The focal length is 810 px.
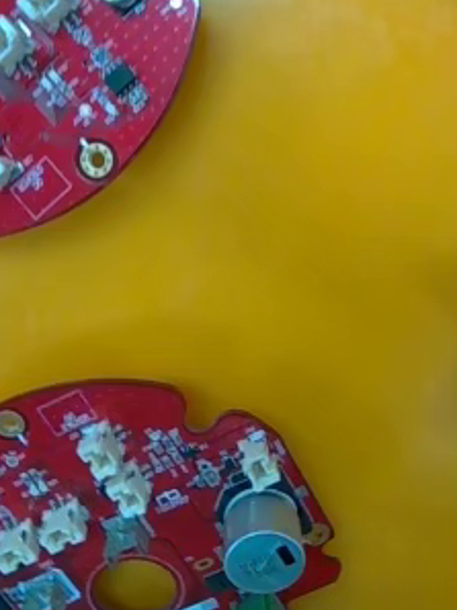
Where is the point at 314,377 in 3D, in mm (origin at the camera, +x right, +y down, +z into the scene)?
(19, 16, 173)

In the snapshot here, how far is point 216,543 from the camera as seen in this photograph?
0.580 ft

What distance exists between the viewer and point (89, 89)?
0.475 ft

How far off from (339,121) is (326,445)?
0.070 metres

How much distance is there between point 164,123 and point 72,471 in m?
0.073

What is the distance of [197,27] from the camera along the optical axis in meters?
0.142

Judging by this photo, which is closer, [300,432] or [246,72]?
[246,72]

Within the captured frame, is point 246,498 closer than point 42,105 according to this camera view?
No

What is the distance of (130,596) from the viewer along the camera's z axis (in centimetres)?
18.6

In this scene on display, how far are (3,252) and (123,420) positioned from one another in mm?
43

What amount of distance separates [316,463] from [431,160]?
0.232 ft

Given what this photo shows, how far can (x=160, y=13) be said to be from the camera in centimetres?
14.1

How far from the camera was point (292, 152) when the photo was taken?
161 millimetres

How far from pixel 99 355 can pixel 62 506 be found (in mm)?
32

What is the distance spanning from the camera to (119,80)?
0.468 feet

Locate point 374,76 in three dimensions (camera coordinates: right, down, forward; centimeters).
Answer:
(2.9, -4.5, 15.6)

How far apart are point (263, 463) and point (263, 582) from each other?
0.023m

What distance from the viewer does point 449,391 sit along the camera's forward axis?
0.567 ft

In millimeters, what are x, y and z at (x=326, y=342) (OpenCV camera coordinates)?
(21, 8, 171)

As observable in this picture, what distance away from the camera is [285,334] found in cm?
17.1

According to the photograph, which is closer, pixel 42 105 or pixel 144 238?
pixel 42 105
